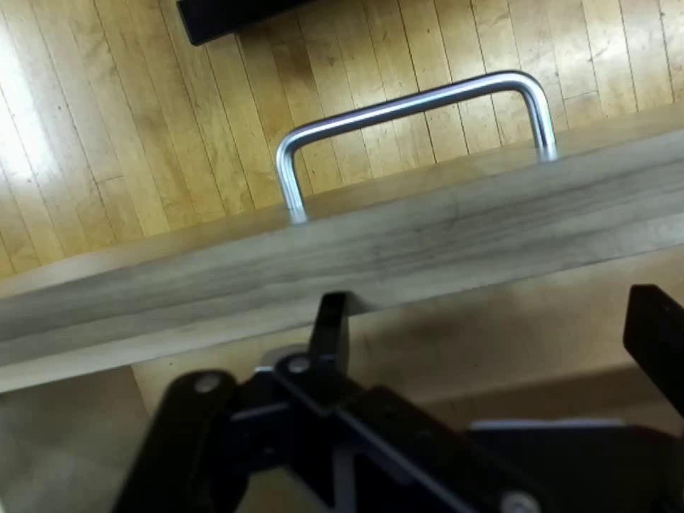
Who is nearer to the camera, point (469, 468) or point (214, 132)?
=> Point (469, 468) is the nearer one.
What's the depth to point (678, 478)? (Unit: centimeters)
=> Estimated at 7.0 cm.
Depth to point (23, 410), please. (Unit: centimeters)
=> I'd say 22.7 cm.
